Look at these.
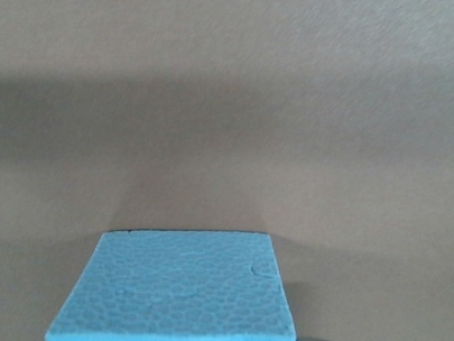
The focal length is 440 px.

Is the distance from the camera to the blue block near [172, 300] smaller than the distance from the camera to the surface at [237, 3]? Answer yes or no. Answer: yes
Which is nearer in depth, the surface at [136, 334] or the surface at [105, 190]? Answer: The surface at [136, 334] is closest.
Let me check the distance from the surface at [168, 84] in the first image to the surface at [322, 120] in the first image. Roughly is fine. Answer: It comes to 5 centimeters.
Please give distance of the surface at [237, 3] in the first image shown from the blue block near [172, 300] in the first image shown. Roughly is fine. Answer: Looks like 9 centimeters.
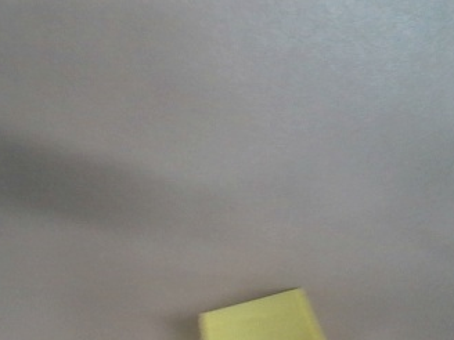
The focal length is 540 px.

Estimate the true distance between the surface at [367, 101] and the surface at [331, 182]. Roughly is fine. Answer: My estimate is 5 centimeters.
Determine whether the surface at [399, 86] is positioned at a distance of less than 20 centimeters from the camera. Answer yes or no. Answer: no
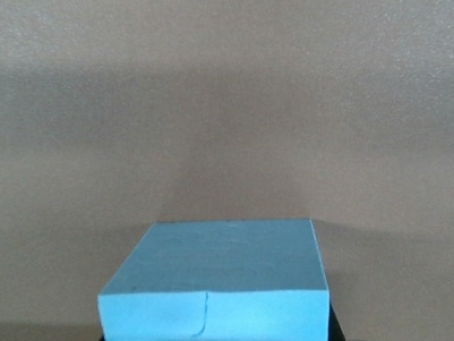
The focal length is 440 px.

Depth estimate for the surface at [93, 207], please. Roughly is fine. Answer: It's roughly 17 centimeters from the lens.
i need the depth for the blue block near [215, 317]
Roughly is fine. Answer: Somewhere near 12 centimeters.
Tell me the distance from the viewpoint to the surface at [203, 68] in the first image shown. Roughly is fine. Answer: Depth: 14 centimeters.
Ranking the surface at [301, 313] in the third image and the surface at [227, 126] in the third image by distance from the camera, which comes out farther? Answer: The surface at [227, 126] in the third image is more distant.
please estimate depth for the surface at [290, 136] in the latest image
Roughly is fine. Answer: That's 16 centimeters.
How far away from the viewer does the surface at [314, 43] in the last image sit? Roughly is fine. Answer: It's roughly 15 centimeters from the lens.
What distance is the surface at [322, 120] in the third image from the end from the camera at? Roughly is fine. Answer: It's about 15 centimeters away.
